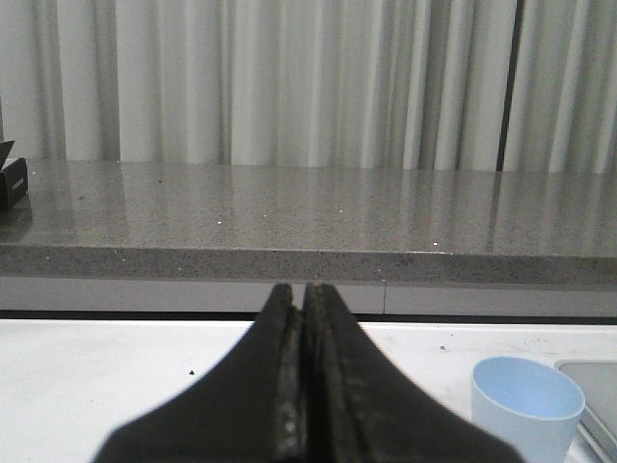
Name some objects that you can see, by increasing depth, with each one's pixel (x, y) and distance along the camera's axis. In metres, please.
light blue cup: [534, 407]; 0.381 m
black box: [13, 179]; 0.757 m
gray vertical blind: [406, 84]; 1.179 m

